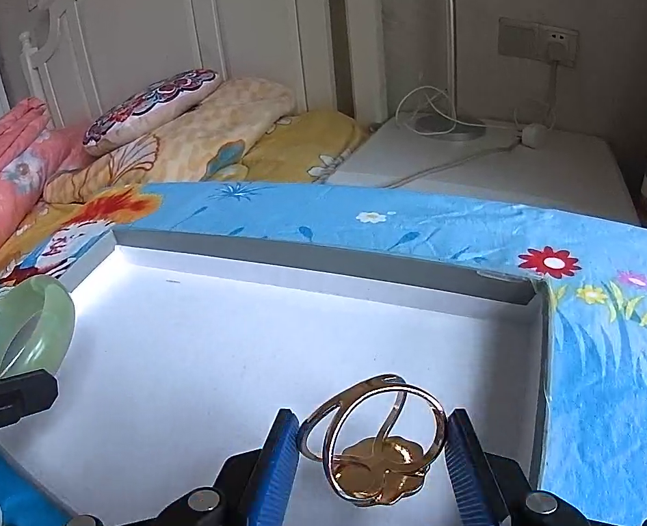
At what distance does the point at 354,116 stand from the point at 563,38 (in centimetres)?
53.1

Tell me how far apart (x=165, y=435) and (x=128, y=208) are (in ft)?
0.921

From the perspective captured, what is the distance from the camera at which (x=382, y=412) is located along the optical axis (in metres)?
0.167

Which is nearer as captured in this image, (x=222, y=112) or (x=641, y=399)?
(x=641, y=399)

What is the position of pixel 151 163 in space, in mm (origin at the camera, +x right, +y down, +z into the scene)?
(-339, -201, 770)

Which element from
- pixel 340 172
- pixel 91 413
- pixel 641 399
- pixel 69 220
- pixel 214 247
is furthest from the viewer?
pixel 340 172

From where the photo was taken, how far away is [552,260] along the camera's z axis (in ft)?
0.777

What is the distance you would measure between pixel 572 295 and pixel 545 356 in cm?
8.8

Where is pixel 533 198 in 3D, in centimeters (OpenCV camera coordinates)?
(31.2, -10.7, 57.9)

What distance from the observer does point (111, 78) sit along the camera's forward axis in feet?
4.052

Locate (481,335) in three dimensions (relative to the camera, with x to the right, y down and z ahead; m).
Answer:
(0.077, 0.034, 0.194)

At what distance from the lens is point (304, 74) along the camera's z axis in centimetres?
98.9

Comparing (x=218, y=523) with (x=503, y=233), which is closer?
(x=218, y=523)

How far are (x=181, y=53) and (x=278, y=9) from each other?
0.347 metres

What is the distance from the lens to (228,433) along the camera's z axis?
174mm

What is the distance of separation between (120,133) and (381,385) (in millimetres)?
910

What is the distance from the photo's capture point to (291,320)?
8.78 inches

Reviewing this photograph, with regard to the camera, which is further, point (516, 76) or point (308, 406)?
point (516, 76)

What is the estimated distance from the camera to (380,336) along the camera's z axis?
0.671ft

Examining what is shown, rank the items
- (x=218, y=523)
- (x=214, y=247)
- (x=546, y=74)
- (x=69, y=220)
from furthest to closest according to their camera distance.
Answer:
(x=546, y=74), (x=69, y=220), (x=214, y=247), (x=218, y=523)

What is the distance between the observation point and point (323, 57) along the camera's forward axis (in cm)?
94.1

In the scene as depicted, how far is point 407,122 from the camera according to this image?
0.879 meters

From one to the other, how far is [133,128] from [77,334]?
2.364 ft
